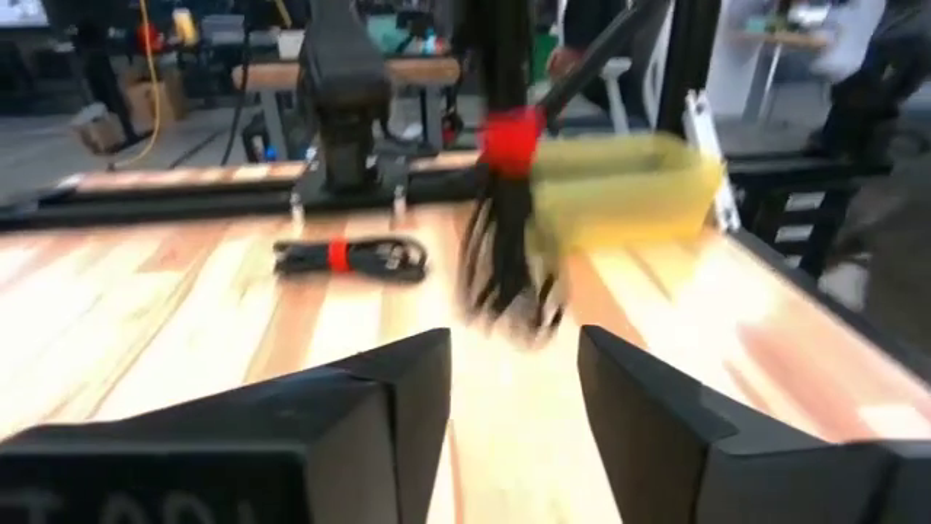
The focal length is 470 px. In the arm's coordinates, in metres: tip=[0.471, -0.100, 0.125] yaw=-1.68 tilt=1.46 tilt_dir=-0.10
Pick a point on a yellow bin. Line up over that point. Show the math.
Yellow bin: at (626, 188)
Spot straight below the gripper: below the picture
Error right in the picture ~ 0.119 m
Error up in the picture ~ 0.299 m
Picture right, in the arm's axes = (cos(yaw), sin(yaw)) = (cos(-1.68), sin(-1.68)) = (-0.109, -0.994)
Picture up, in the arm's axes = (-sin(yaw), cos(yaw)) = (0.994, -0.109)
Move = error right * picture right + error up * picture up = 0.119 * (-0.109, -0.994) + 0.299 * (0.994, -0.109) = (0.284, -0.151) m
Target = tip + move = (0.471, -0.100) + (0.284, -0.151) = (0.755, -0.251) m
Distance to move = sqrt(0.284**2 + (-0.151)**2) = 0.322 m
Lined up already (within 0.02 m)? 0.322 >= 0.02, so no
